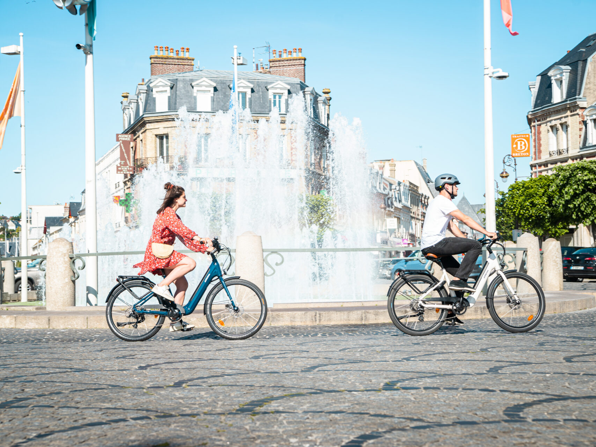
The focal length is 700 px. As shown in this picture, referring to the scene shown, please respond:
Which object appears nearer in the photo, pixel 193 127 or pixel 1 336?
pixel 1 336

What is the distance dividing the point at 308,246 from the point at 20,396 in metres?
23.2

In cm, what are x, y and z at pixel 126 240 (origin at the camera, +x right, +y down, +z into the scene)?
(-577, 57, 2366)

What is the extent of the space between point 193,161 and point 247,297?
133ft

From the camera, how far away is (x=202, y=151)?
39.0 m

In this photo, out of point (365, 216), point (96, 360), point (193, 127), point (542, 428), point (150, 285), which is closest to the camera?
point (542, 428)

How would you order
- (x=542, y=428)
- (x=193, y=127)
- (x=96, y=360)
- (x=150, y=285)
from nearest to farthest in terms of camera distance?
1. (x=542, y=428)
2. (x=96, y=360)
3. (x=150, y=285)
4. (x=193, y=127)

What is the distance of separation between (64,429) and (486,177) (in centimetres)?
1090

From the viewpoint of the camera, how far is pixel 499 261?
13.5 meters

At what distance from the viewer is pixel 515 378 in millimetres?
4838

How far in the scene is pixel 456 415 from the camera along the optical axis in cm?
373

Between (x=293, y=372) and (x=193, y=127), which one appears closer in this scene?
(x=293, y=372)

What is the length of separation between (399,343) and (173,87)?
4680 centimetres

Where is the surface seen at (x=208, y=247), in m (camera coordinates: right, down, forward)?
(-0.97, 0.26, 7.59)

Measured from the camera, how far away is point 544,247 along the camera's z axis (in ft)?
46.4

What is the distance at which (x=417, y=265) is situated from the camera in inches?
990

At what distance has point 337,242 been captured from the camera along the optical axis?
33.1m

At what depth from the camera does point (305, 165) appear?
167ft

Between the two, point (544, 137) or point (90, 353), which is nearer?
point (90, 353)

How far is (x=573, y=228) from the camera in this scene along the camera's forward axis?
5116 cm

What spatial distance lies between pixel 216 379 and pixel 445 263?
3.51m

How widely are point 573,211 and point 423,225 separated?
40.2 meters

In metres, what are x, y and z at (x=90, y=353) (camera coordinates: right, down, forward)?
(-2.00, 1.26, 6.78)
